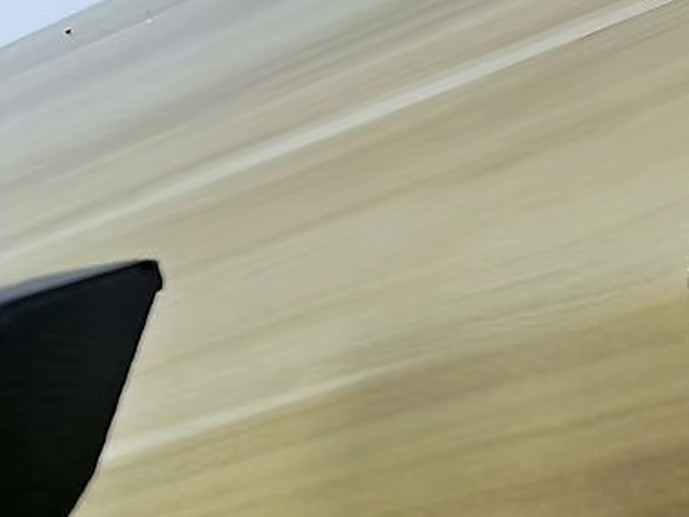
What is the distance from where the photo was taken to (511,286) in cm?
13.1

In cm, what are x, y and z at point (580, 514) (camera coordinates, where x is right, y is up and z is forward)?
(4.0, -4.3, 9.4)

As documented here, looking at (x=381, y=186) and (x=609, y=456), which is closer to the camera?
(x=609, y=456)

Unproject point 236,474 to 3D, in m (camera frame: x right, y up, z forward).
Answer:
(-0.024, -0.048, 0.127)

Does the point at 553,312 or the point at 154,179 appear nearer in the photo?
the point at 553,312

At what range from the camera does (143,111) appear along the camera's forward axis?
30.5 centimetres

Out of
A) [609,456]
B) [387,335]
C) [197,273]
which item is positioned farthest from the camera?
[197,273]

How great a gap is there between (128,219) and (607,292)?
0.600 feet

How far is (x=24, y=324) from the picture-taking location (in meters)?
0.063

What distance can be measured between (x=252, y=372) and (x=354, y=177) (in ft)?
0.247

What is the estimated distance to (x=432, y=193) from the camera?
16.5 cm

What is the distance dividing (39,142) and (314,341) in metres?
0.270

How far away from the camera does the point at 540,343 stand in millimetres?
119

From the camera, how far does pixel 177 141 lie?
261mm

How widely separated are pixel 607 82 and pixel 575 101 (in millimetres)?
12

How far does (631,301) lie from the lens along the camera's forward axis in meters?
0.116

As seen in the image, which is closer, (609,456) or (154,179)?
(609,456)

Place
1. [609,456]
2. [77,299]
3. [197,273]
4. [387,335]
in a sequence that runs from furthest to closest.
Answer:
1. [197,273]
2. [387,335]
3. [609,456]
4. [77,299]

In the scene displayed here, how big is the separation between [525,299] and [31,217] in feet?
0.769

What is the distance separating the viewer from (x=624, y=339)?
0.366 ft

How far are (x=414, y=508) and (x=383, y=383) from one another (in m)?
0.029

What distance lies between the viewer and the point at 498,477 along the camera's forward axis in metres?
0.104

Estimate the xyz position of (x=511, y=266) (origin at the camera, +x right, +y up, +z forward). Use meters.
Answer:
(0.041, -0.002, 0.135)
